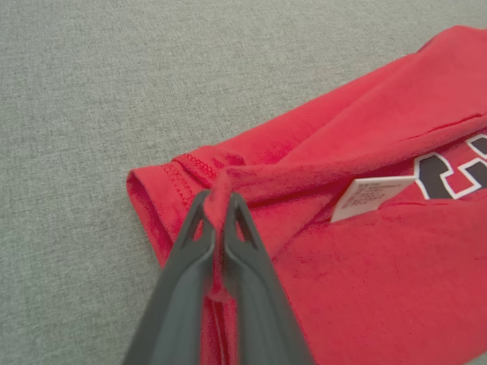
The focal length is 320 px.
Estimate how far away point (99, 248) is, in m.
0.136
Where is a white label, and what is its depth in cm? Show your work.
Pixel: (368, 197)
Opposite edges: (336, 204), (415, 177)
Span in pixels = √((415 - 336)² + (204 - 177)²) = 83 px
Real span ≈ 3.5 cm
Distance = focal length × real span / span in pixels = 320 × 3.5 / 83 = 13.5 cm
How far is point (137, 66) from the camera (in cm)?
19.4
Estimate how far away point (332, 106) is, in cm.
18.1
